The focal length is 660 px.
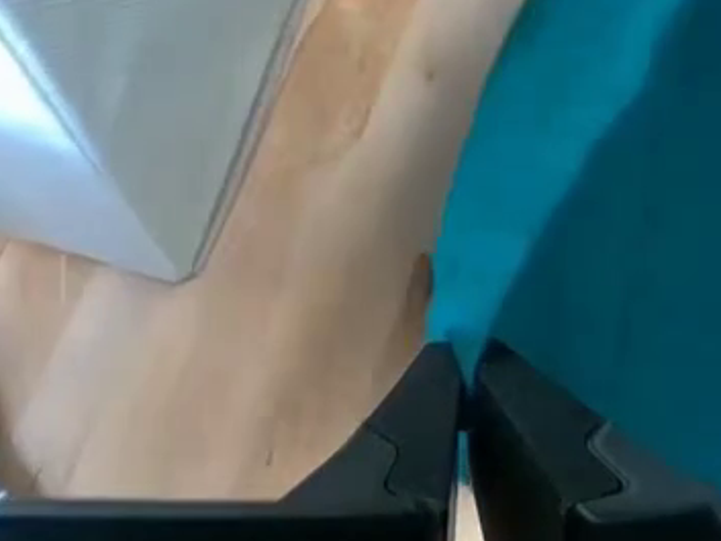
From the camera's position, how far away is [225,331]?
0.950ft

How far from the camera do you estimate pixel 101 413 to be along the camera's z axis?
280 mm

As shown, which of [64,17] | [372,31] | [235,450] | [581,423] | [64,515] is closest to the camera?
[64,515]

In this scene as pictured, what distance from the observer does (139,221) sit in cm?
23.7

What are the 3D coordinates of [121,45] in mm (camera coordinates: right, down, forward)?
(-65, -61, 183)

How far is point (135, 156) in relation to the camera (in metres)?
0.217

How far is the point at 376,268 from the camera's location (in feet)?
0.978

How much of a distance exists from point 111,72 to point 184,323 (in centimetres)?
13.2

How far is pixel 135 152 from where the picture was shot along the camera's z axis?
0.216 m

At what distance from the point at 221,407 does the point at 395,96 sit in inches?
6.53

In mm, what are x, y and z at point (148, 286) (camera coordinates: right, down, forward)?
(-92, 7, 295)

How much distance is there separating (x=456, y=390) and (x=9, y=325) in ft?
0.859

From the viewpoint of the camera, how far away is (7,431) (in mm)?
278

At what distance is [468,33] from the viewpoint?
334mm

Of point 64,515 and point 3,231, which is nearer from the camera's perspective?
point 64,515

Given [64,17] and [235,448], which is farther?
[235,448]

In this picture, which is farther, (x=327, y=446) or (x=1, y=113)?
(x=327, y=446)

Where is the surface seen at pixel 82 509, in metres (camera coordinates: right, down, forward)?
(-0.014, 0.012, 0.035)

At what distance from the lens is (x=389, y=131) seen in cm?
31.8

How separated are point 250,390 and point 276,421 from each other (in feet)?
0.056

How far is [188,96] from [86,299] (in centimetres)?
10.7

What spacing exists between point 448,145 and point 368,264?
0.234 ft

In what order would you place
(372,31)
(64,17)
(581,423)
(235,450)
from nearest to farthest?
(581,423), (64,17), (235,450), (372,31)
